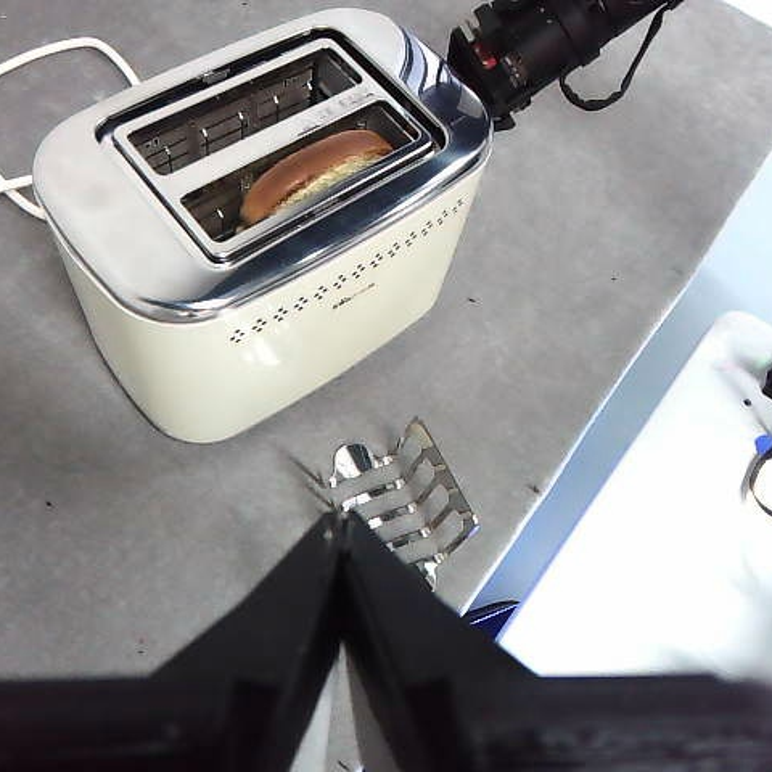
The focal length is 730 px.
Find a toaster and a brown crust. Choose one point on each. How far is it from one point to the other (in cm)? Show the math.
Toaster: pixel (219, 320), depth ≈ 35.9 cm
Brown crust: pixel (344, 145), depth ≈ 41.3 cm
Offset across the image ≈ 12.1 cm
Depth offset = 41.3 - 35.9 = 5.4 cm
Straight-line distance = √(offset across the image² + depth offset²) = √(12.1² + 5.4²) = 13.3 cm
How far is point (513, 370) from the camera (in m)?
0.561
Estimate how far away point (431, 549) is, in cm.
48.6
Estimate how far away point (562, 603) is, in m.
0.487
